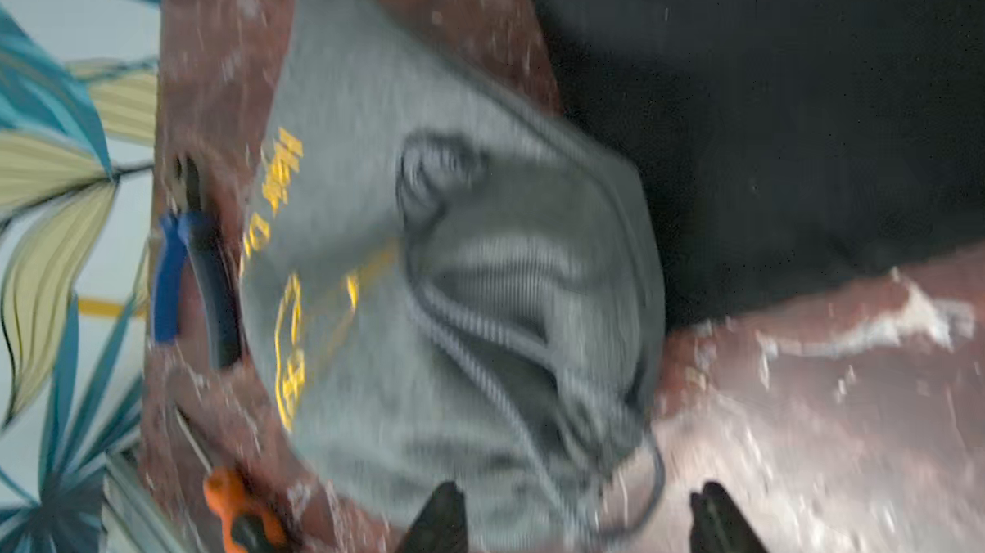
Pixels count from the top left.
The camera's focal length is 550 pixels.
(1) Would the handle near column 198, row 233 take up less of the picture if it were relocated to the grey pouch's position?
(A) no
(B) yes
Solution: (A) no
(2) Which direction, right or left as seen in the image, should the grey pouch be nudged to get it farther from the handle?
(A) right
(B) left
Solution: (A) right
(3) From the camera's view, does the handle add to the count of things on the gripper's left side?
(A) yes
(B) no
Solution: (A) yes
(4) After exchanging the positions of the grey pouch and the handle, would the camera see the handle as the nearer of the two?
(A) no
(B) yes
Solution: (B) yes
